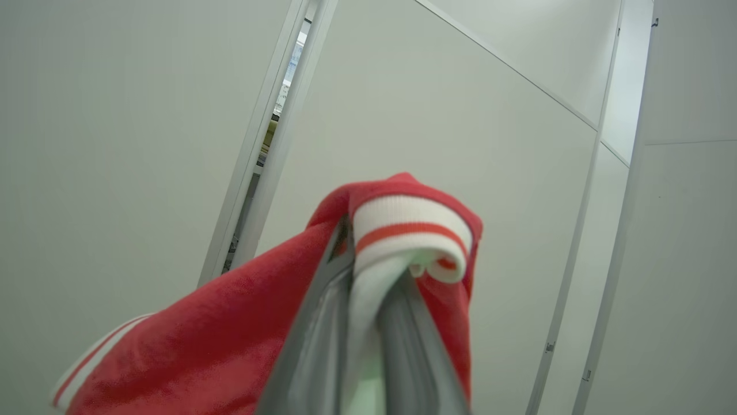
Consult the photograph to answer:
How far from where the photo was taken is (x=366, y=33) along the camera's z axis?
0.574 metres

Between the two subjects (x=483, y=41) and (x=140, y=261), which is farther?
(x=483, y=41)

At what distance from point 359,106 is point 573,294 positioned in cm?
89.5

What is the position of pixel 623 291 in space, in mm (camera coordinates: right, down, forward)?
(715, 236, 750)

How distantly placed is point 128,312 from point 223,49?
18.18 inches

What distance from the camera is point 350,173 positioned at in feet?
1.936

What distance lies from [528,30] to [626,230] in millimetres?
622

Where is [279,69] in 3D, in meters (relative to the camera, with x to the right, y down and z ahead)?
(-0.160, -0.253, 0.513)

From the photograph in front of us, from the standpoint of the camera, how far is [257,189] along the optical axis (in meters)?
0.518

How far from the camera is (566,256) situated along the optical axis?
0.926m

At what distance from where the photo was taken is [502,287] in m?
0.814

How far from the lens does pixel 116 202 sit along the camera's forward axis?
422 mm

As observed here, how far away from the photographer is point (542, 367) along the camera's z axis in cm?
89.8

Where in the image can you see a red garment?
(230, 322)

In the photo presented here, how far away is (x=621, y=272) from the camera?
0.761m

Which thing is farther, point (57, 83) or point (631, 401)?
point (631, 401)

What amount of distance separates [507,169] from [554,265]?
0.394 metres

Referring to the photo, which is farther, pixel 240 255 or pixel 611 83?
pixel 611 83
